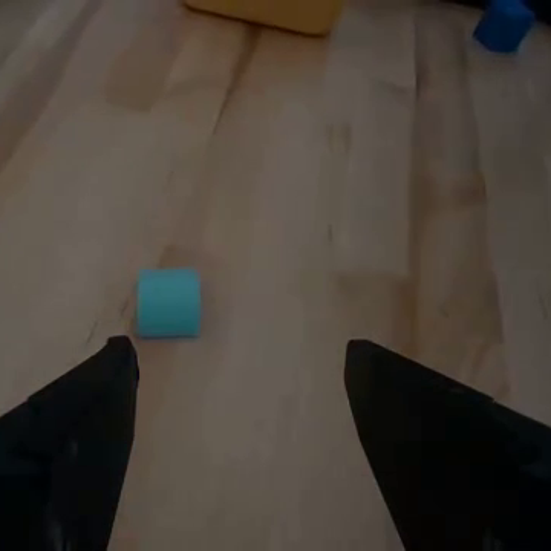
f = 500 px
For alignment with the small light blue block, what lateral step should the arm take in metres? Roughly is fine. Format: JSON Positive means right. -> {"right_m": -0.03}
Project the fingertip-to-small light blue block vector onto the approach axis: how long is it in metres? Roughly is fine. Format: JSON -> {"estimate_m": 0.12}
